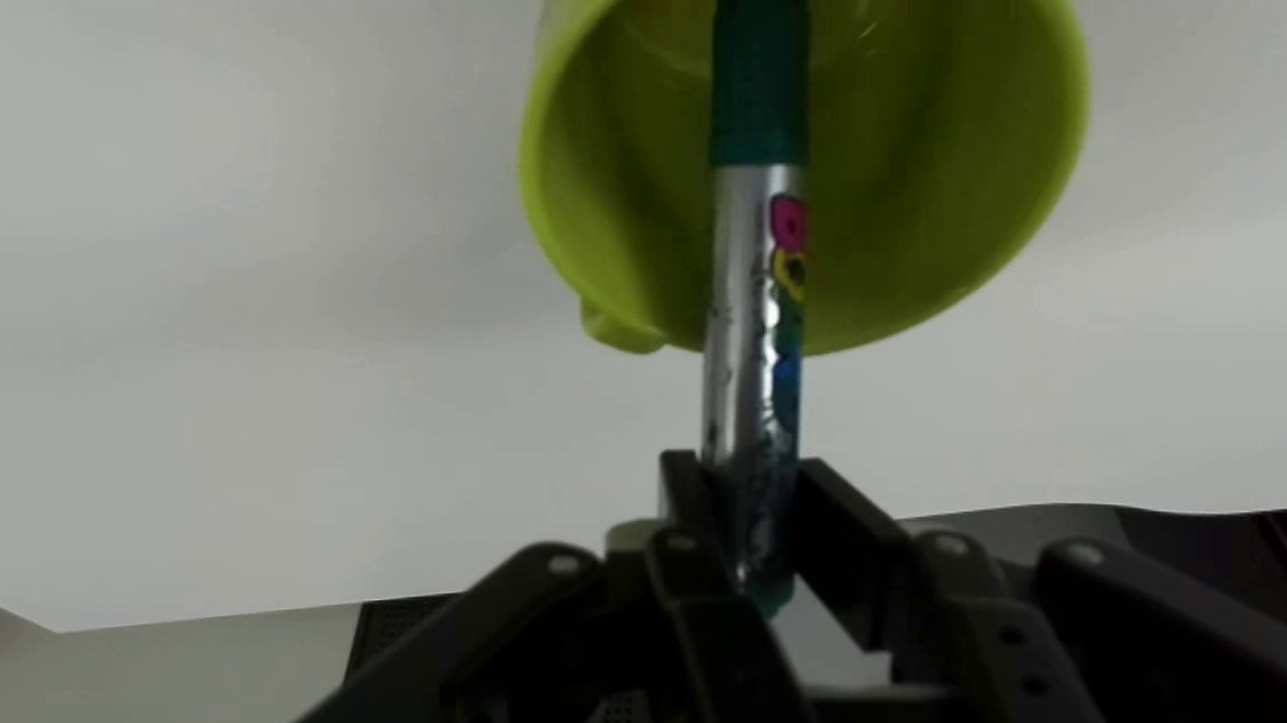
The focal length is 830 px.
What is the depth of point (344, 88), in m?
0.232
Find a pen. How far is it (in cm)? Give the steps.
Location: (751, 305)
Edges: (709, 306), (799, 309)
Apparent size = √((799 − 709)² + (309 − 306)²) = 90 px
Real size ≈ 1.6 cm
Distance = focal length × real size / apparent size = 830 × 1.6 / 90 = 14.8 cm
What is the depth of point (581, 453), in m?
0.374
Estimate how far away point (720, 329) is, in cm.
15.3
